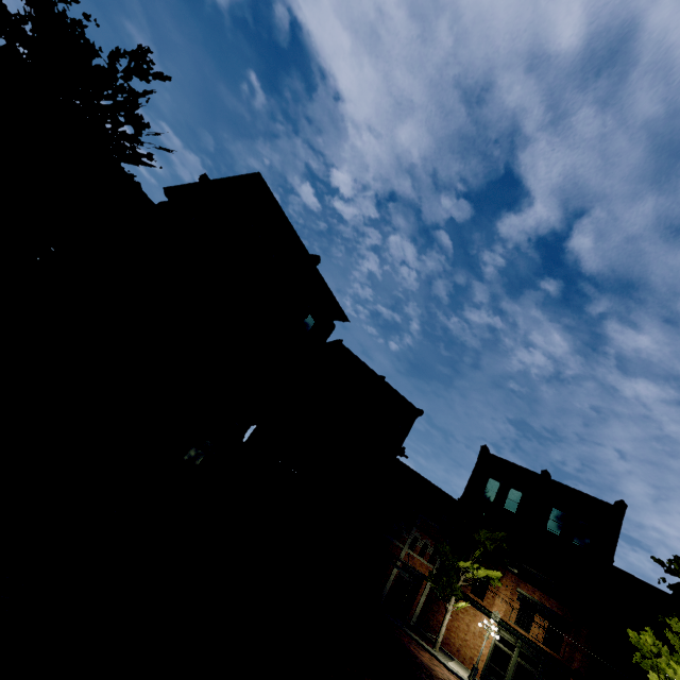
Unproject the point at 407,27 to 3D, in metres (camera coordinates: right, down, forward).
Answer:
(15.61, -72.42, 78.69)

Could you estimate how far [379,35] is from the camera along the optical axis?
78.6 m

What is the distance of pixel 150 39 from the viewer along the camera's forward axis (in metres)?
65.0

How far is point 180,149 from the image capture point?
7425 cm

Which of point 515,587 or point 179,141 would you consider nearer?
point 515,587

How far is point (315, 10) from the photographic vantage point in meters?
72.9

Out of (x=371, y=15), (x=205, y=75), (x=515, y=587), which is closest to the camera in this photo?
(x=515, y=587)

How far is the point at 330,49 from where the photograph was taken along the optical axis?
77438 millimetres

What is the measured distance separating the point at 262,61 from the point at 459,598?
9725 centimetres

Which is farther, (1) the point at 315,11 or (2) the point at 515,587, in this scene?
(1) the point at 315,11

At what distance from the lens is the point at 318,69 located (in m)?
78.6

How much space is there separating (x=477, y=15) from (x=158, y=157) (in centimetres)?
7987

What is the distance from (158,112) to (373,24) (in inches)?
2034

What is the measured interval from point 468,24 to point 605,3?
101 feet

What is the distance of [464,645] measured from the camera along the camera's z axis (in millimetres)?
24609

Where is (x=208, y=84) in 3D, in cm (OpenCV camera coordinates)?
(-2781, -5416, 7206)

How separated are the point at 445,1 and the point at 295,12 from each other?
3460 centimetres

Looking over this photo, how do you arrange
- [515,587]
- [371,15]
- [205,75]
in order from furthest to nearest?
1. [371,15]
2. [205,75]
3. [515,587]

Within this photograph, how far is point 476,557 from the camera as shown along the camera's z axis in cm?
2412

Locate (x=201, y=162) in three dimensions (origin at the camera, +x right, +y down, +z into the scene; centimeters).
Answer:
(-3150, -4044, 7725)

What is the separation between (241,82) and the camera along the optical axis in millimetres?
74375

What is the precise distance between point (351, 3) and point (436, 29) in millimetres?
20918

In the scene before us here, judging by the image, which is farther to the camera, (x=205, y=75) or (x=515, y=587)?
(x=205, y=75)
